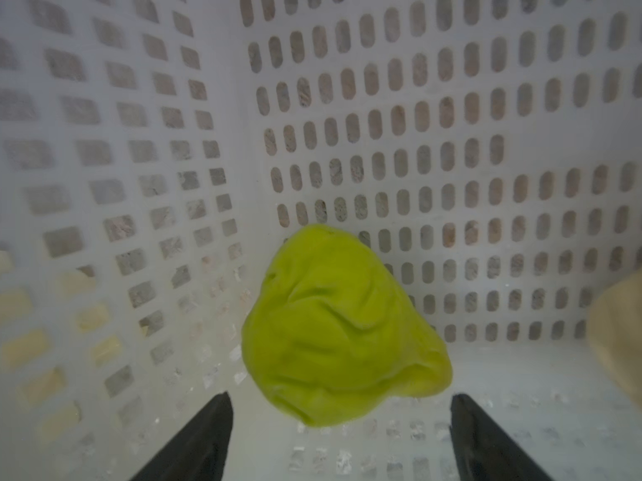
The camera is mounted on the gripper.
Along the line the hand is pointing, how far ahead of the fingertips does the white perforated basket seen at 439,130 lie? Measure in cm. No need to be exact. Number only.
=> 6
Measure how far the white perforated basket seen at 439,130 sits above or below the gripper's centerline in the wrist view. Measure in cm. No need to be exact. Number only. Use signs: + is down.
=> -8
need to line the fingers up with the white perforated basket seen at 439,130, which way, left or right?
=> right
